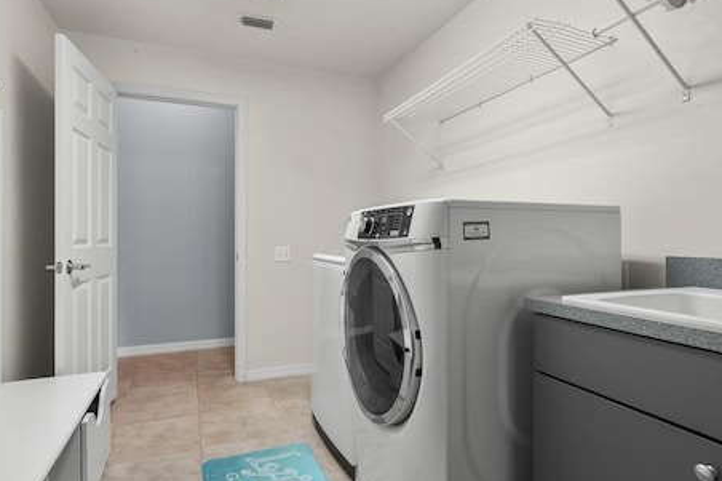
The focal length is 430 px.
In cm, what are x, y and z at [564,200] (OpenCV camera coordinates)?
(87, -17, 184)

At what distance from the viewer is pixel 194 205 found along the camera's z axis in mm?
4094

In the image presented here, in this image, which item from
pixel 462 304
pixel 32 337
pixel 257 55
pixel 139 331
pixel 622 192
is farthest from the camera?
pixel 139 331

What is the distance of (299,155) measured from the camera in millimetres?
3361

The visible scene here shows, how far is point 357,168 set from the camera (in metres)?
3.56

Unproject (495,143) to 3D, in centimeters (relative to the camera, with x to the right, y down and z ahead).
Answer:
(71, -51, 225)

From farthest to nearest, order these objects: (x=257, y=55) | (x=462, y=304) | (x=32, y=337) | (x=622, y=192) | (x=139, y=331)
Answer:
(x=139, y=331) > (x=257, y=55) > (x=32, y=337) > (x=622, y=192) > (x=462, y=304)

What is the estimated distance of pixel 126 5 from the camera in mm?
2458

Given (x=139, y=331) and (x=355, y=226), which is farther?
(x=139, y=331)

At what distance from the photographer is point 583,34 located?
159cm

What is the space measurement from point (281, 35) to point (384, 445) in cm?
251

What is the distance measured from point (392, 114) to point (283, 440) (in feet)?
6.20

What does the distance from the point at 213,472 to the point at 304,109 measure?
2498 mm

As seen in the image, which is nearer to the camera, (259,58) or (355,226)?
(355,226)

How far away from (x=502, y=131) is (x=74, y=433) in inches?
87.0

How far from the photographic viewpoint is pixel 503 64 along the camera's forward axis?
6.63 feet

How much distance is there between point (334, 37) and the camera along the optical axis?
2843 millimetres

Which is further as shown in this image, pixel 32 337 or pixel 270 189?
pixel 270 189

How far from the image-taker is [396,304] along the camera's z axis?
140 cm

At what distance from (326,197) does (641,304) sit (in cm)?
252

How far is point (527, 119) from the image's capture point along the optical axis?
2038 millimetres

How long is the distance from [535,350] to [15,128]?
2.42 metres

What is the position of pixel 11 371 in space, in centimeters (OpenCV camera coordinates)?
(-158, 59, 200)
